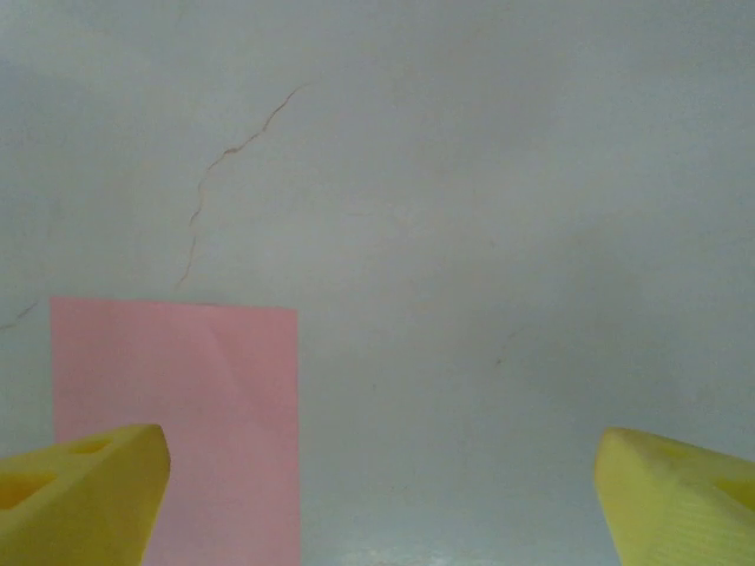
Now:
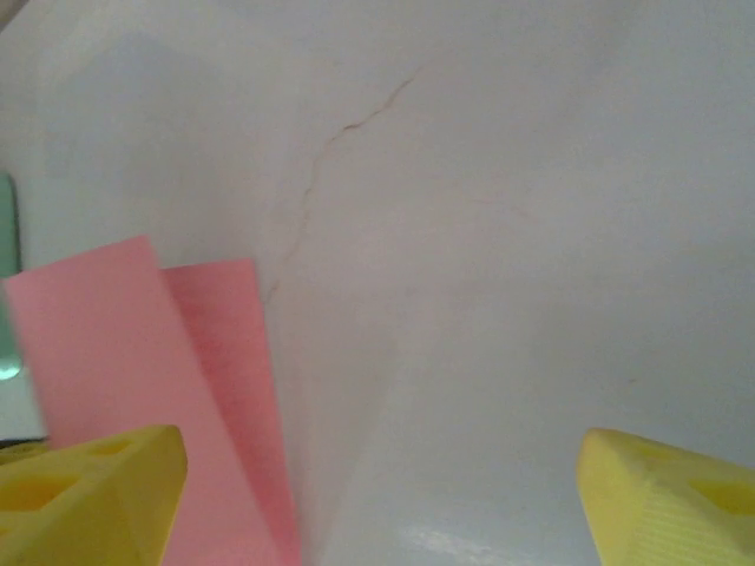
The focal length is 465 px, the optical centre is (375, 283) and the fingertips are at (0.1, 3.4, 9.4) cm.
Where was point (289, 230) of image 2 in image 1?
[179, 256]
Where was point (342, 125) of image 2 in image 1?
[222, 150]
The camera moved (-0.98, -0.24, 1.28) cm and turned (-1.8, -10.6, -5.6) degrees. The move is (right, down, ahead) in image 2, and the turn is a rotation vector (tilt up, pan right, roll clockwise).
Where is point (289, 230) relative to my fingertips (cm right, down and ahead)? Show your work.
Same point in image 1: (179, 256)
Lens distortion: small, but the point shifts too little to triangulate reliably
Estimated depth ≈ 25.4 cm
Right of the camera = (x − centre x) × depth / focal length = (289 − 375) × 25.4 / 465 = -4.7 cm
Down from the camera = (y − centre y) × depth / focal length = (230 − 283) × 25.4 / 465 = -2.9 cm
From the fingertips = (right, down, depth) − fingertips = (-4.7, -2.9, 25.4) − (0.1, 3.4, 9.4) = (-4.8, -6.3, 16.0) cm
Between the fingers? no
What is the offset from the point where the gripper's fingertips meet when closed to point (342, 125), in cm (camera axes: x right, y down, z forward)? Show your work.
Same point in image 1: (222, 150)
Lens distortion: small
Corrected for the turn = (222, 150) rotated by (1.8, 10.6, 5.6) degrees = (325, 130)
Disparity in x = 325 − 342 = -17 px
Pixels from centre = 325 − 375 = -50 px
Depth = (focal length × move right − pixels from centre × move ahead) / disparity = (465 × (-0.98) − (-50) × 1.28) / (-17) = (-455.7 − (-64)) / (-17) = -391.7 / (-17) = 23.0 cm
Right of the camera = (x − centre x) × depth / focal length = (342 − 375) × 23.0 / 465 = -1.6 cm
Down from the camera = (y − centre y) × depth / focal length = (125 − 283) × 23.0 / 465 = -7.8 cm
From the fingertips = (right, down, depth) − fingertips = (-1.6, -7.8, 23.0) − (0.1, 3.4, 9.4) = (-1.7, -11.2, 13.6) cm
Between the fingers? no
